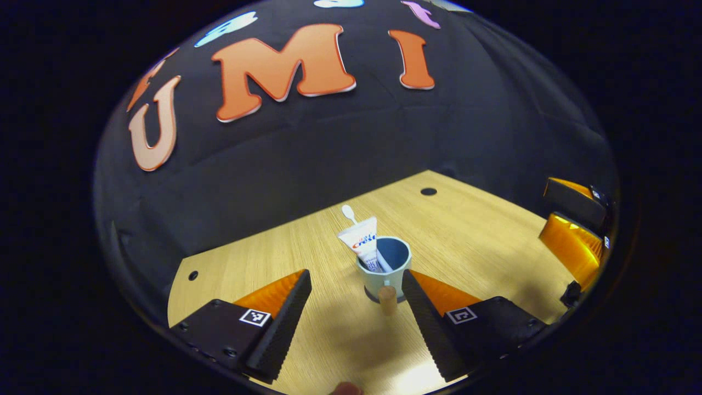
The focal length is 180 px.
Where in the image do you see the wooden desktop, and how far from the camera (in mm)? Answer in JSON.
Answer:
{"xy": [483, 236], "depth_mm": 257}

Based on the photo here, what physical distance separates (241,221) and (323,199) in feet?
0.912

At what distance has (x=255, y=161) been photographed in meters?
0.402

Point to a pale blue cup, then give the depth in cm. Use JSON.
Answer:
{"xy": [384, 269], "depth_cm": 17.5}

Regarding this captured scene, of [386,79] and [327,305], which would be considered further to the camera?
[386,79]

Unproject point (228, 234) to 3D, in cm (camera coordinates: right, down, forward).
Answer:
(-40.6, 12.8, 47.7)

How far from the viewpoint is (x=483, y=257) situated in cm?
21.6

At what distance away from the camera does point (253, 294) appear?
8.5 cm

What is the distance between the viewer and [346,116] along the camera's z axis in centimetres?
41.7

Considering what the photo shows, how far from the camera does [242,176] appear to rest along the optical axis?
0.411 metres

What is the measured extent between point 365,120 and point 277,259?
45.6 cm

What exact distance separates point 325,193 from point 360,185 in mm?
112

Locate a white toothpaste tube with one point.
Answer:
(364, 246)

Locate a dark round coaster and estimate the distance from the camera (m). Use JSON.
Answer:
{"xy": [373, 297], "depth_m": 0.210}

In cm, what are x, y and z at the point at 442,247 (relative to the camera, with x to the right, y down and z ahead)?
(16.3, 9.4, 26.9)

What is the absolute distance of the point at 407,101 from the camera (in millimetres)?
438

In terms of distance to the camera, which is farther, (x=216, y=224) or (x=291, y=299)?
(x=216, y=224)

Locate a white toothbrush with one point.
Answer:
(349, 210)

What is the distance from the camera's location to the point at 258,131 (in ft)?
1.194

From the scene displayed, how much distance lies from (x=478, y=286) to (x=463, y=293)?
16.6cm

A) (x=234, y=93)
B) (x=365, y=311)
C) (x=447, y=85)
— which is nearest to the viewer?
(x=365, y=311)

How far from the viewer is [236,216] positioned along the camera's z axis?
462mm
